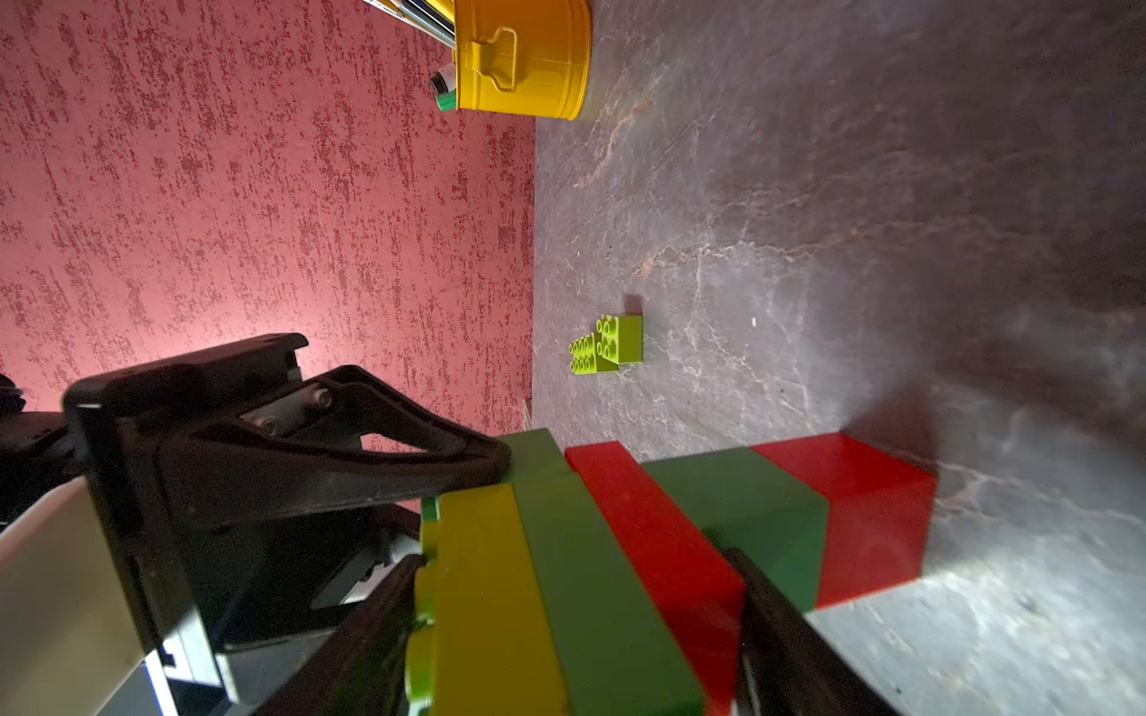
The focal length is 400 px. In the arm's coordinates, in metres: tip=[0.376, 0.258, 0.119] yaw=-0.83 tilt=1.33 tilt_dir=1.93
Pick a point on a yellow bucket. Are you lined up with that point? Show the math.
Yellow bucket: at (523, 40)
Going straight down, the gripper lands at: (906, 524)
Gap right in the image ≈ -0.265 m
Gap up in the image ≈ 0.264 m
Image right, in the arm's axes = (cos(yaw), sin(yaw)) = (cos(-0.83), sin(-0.83)) = (0.675, -0.738)
Image up, in the arm's axes = (-sin(yaw), cos(yaw)) = (0.738, 0.675)
Move = gap right * image right + gap up * image up = -0.265 * (0.675, -0.738) + 0.264 * (0.738, 0.675) = (0.016, 0.374) m
Target = tip + move = (0.376, 0.258) + (0.016, 0.374) = (0.392, 0.632) m
Distance to move = sqrt(0.016^2 + 0.374^2) = 0.374 m
Lined up (within 0.02 m)? 0.374 >= 0.02, so no
